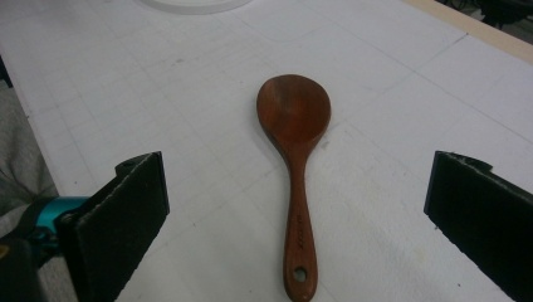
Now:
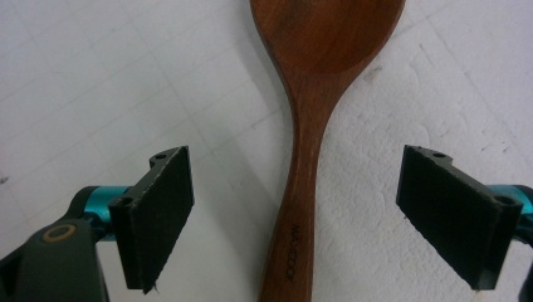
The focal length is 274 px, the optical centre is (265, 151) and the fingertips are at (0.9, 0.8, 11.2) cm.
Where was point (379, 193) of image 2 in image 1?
[343, 203]
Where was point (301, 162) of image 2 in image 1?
[295, 183]
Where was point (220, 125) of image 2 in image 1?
[247, 176]
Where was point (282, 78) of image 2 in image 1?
[278, 147]
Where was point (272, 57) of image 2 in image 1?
[272, 140]
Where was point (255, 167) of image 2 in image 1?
[270, 196]
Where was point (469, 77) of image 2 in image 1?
[373, 142]
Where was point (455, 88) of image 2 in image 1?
[368, 147]
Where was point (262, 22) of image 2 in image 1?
[265, 124]
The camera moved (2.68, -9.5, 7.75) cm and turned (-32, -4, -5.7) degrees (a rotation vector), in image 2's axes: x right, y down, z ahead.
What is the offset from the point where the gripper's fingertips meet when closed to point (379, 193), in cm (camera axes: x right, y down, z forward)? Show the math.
In image 1: (343, 203)
Lens distortion: small
Without the rotation = (343, 203) rotated by (32, 4, 5.7) degrees = (371, 54)
Disparity in y = 54 - 193 = -139 px
Pixels from centre = 54 - 151 = -97 px
Depth = (focal length * move down - pixels from centre * move ahead) / disparity = (274 * (-9.5) - (-97) * 7.75) / (-139) = (-2603 - (-751.75)) / (-139) = -1851.25 / (-139) = 13.3 cm
Right of the camera = (x - centre x) * depth / focal length = (379 - 265) * 13.3 / 274 = 5.5 cm
Down from the camera = (y - centre y) * depth / focal length = (193 - 151) * 13.3 / 274 = 2.0 cm
Offset = (right, down, depth) - fingertips = (5.5, 2.0, 13.3) - (0.9, 0.8, 11.2) = (4.6, 1.2, 2.1) cm
Would the fingertips close on that exact spot? no
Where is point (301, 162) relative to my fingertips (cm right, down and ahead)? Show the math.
In image 1: (295, 183)
Lens distortion: small
Without the rotation = (295, 183) rotated by (32, 4, 5.7) degrees = (324, 25)
Disparity in y = 25 - 162 = -137 px
Pixels from centre = 25 - 151 = -126 px
Depth = (focal length * move down - pixels from centre * move ahead) / disparity = (274 * (-9.5) - (-126) * 7.75) / (-137) = (-2603 - (-976.5)) / (-137) = -1626.5 / (-137) = 11.9 cm
Right of the camera = (x - centre x) * depth / focal length = (301 - 265) * 11.9 / 274 = 1.6 cm
Down from the camera = (y - centre y) * depth / focal length = (162 - 151) * 11.9 / 274 = 0.5 cm
Offset = (right, down, depth) - fingertips = (1.6, 0.5, 11.9) - (0.9, 0.8, 11.2) = (0.7, -0.3, 0.7) cm
Would the fingertips close on that exact spot? maybe
